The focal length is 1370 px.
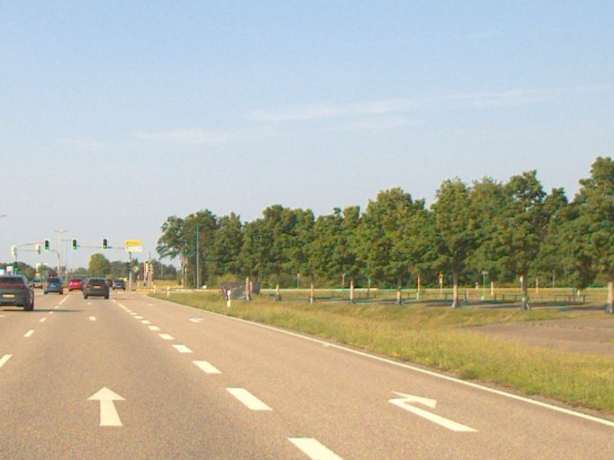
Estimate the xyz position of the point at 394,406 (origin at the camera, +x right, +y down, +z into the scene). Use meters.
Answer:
(1.06, 2.06, 16.97)

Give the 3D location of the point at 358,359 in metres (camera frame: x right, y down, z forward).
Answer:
(0.97, 2.39, 26.73)

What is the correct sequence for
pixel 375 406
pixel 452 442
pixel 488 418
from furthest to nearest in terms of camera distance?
pixel 375 406 → pixel 488 418 → pixel 452 442

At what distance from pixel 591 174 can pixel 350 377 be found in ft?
192

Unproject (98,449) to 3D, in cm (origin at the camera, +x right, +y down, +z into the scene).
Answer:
(-185, 188, 1210)

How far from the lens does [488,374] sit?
21.7 metres

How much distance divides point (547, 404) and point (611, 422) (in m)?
2.21

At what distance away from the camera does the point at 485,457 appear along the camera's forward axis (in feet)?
40.2

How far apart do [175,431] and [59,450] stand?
188cm

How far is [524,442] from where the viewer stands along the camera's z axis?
13448 mm

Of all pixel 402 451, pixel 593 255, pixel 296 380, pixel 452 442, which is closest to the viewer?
pixel 402 451

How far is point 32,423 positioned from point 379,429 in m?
3.58

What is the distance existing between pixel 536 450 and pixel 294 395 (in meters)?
5.81

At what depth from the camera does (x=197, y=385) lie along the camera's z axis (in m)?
19.5

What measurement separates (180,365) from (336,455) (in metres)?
11.8

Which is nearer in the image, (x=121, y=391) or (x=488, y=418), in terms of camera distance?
(x=488, y=418)

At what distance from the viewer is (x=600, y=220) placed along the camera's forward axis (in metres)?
76.4

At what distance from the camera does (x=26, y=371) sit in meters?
21.6

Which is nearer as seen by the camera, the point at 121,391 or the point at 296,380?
the point at 121,391

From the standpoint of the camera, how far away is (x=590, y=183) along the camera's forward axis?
77671 mm

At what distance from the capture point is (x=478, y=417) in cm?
1588

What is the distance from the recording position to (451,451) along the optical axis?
497 inches

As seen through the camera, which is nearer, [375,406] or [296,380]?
[375,406]
